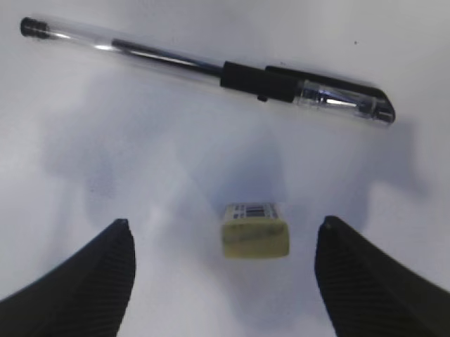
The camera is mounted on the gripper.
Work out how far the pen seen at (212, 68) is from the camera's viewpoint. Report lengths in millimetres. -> 141 millimetres
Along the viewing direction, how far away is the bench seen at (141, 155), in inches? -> 5.9 inches
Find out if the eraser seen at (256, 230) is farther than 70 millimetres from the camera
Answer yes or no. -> Yes
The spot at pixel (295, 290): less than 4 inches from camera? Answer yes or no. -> No
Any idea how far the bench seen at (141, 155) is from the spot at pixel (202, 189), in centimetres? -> 3.0 centimetres
